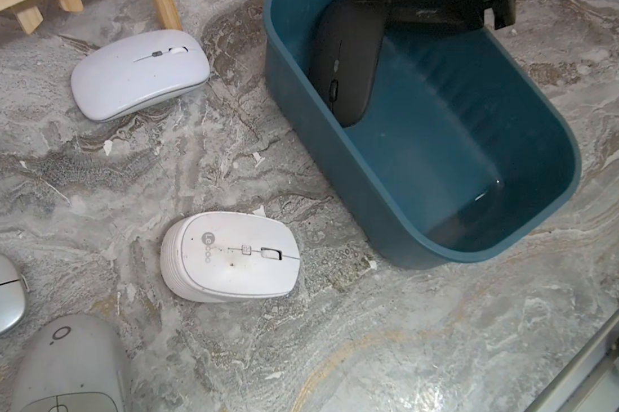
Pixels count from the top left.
> On a mirror-reversed display of this view, which side of the white mouse @ x=230, y=255 would the slim black mouse @ x=351, y=28 show up on, left or right?
[a] right [b] left
b
> Suppose a coordinate system puts the slim black mouse @ x=351, y=28 at a lower x than the white mouse @ x=230, y=255. Toward which image side, right or left, does x increase?
[a] left [b] right
a
> If a scanner read this picture from top to bottom, which of the white mouse @ x=230, y=255 or the slim black mouse @ x=351, y=28 would get scanned first?
[a] the slim black mouse [b] the white mouse
a
